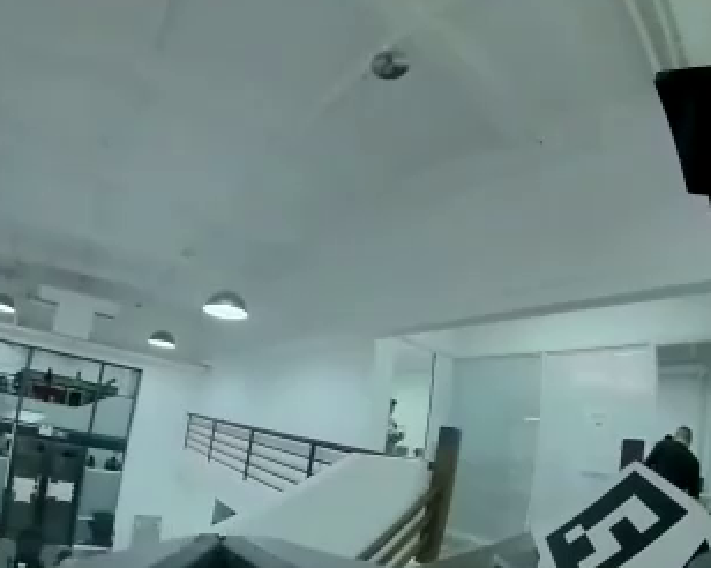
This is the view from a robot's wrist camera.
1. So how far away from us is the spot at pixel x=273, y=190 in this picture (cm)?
About 377 centimeters
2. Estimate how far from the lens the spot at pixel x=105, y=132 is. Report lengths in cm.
About 273 centimeters
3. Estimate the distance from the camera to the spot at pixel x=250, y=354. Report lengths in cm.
About 569 centimeters
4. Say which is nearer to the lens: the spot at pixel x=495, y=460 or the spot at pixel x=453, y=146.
The spot at pixel x=453, y=146
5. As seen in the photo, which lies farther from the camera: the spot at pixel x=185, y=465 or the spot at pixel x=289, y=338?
The spot at pixel x=185, y=465
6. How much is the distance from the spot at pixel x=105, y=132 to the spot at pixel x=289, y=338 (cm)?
About 325 centimeters
